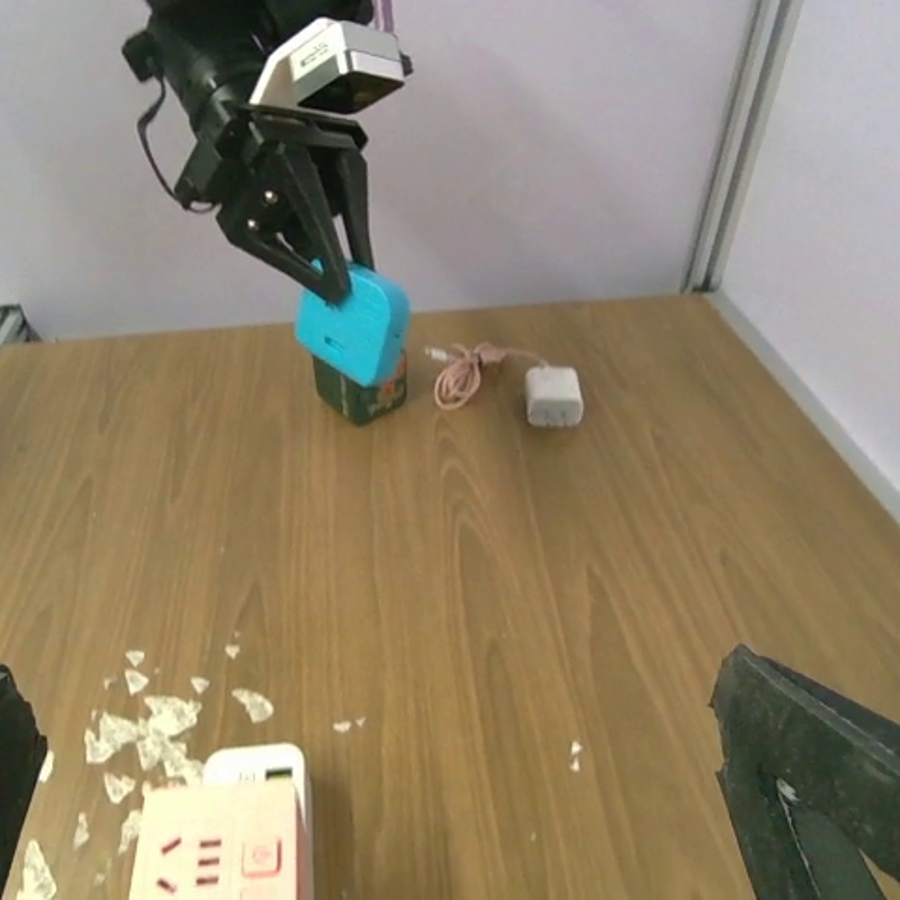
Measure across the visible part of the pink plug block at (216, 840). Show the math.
Physical span ≈ 6.1 cm
Edges: (139, 840), (304, 840)
Span in pixels = 304 − 139 = 165 px
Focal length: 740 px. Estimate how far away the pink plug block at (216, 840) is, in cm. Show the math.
Distance = focal length × physical span ÷ span in pixels = 740 × 6.1 ÷ 165 = 27.4 cm
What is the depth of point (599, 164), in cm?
69.9
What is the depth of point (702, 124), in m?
0.68
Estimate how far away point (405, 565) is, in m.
0.48
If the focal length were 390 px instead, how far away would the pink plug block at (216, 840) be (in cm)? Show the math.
Distance = focal length × physical span ÷ span in pixels = 390 × 6.1 ÷ 165 = 14.4 cm
